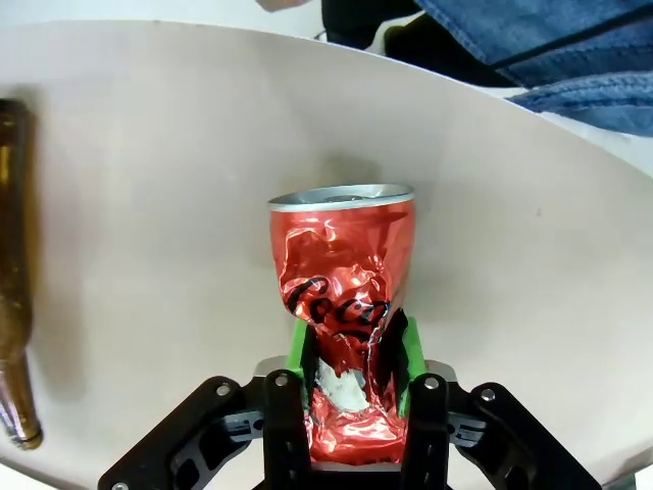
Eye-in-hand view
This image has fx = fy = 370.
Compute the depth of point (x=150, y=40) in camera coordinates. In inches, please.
4.9 inches from the camera.
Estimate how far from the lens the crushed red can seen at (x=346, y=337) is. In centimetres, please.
Close to 12.5 centimetres.
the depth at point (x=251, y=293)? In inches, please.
That's 6.5 inches.
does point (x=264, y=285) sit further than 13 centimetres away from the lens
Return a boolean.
true
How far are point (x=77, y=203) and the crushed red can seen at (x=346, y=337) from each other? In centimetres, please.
Looks like 13.3 centimetres.
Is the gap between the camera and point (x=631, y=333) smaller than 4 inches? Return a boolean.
false
